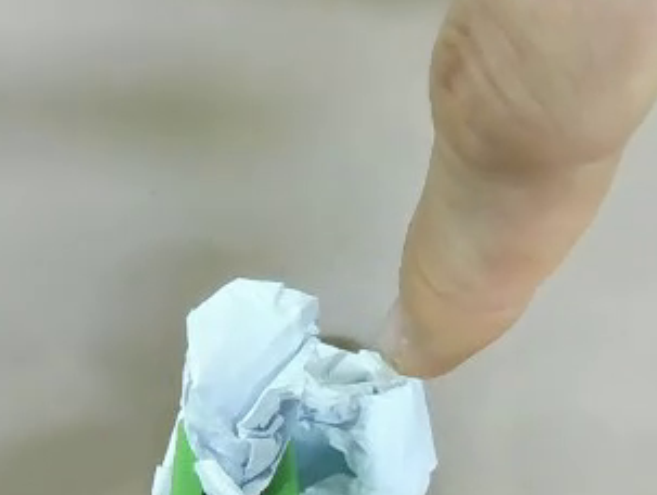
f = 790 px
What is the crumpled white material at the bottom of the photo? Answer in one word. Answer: Paper
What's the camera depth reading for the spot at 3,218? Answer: about 156 millimeters
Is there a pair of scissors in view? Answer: No, there isn't.
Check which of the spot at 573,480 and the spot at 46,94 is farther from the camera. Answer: the spot at 573,480
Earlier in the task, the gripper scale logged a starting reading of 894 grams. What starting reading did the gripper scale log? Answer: The scale logged a starting reading of 894 grams.
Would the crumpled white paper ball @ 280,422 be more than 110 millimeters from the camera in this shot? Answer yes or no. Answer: yes
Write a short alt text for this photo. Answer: Fingertip touching a crumpled white item
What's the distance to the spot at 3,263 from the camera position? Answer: about 157 millimeters
